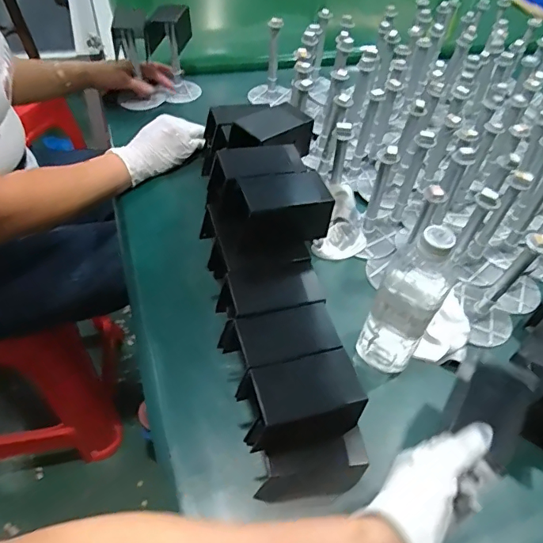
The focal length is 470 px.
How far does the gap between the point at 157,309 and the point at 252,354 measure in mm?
233

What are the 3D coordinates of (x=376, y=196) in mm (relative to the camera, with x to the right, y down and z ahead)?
(145, -103, 649)

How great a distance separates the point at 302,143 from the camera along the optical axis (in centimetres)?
62.6

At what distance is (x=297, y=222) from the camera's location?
0.511 meters

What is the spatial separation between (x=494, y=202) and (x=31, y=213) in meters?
0.572

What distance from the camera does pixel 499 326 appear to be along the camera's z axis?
61.5 centimetres

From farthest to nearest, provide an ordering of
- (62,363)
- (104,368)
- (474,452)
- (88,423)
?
(104,368)
(88,423)
(62,363)
(474,452)

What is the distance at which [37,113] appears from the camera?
126.6 cm

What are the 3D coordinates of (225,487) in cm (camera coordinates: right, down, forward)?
(-4.6, 21.3, 46.2)

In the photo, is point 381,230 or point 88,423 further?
point 88,423

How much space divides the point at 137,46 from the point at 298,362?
28.14 inches

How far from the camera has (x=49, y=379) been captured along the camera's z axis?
3.113ft

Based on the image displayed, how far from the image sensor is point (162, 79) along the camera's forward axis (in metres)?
0.935

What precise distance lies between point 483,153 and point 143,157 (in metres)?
0.522

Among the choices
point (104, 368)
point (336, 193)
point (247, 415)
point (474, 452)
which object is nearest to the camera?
point (474, 452)

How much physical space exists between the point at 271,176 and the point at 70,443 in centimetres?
89.9

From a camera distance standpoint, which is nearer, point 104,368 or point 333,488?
point 333,488

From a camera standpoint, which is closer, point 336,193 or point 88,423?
point 336,193

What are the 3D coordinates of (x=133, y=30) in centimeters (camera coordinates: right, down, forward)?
(-25.0, -43.6, 84.9)

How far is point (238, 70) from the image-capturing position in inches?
40.79

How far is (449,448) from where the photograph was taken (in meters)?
0.397

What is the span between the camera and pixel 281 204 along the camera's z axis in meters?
0.492

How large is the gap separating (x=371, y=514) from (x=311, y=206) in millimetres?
295
